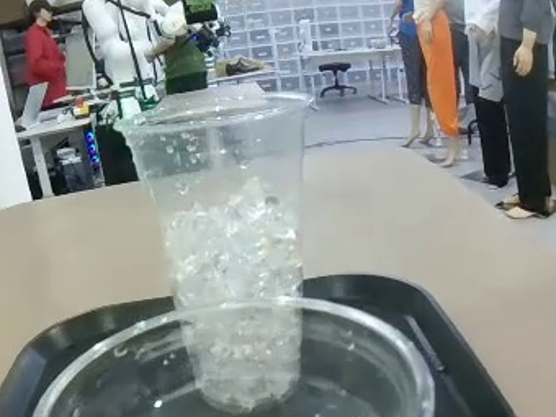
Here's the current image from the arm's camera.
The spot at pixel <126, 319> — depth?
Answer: 381 mm
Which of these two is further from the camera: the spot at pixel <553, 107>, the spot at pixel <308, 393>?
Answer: The spot at pixel <553, 107>
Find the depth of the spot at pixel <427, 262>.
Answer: 419 mm
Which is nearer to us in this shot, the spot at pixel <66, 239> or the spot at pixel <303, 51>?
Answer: The spot at pixel <66, 239>
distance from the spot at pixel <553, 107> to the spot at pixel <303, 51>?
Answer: 2683 mm
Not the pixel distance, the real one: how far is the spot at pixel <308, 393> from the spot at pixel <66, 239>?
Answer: 496 mm
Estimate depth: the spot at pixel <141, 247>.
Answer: 533 mm
